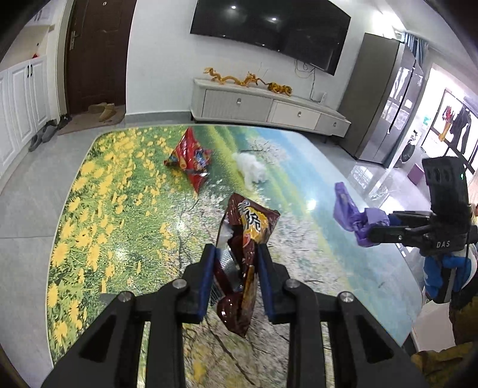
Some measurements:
Please tell me whether the flower-print table at <99, 215> or the white plastic bag at <254, 169> is farther from the camera. Tell me briefly. -> Looks like the white plastic bag.
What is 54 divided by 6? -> 54 divided by 6 is 9.
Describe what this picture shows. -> Black grippers reach over a table with a colorful floral print and several crumpled wrappers, in a room with a door, a low cabinet and a refrigerator.
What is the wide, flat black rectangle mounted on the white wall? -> It is a television.
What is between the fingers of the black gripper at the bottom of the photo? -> A shiny brown packet
